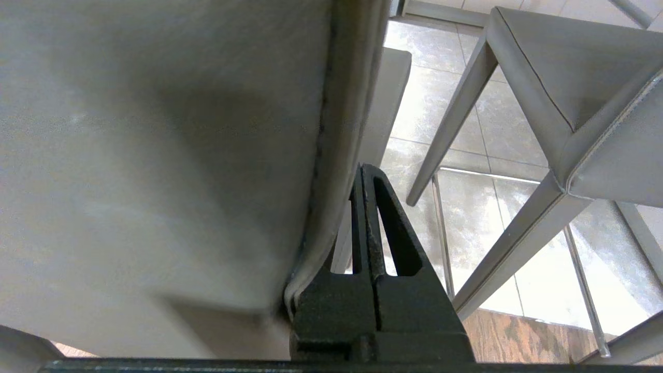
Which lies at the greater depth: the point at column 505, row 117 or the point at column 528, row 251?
the point at column 505, row 117
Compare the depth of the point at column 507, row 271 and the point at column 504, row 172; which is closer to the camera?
the point at column 507, row 271
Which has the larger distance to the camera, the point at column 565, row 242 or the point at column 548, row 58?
the point at column 565, row 242
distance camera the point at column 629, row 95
approx. 291 millimetres
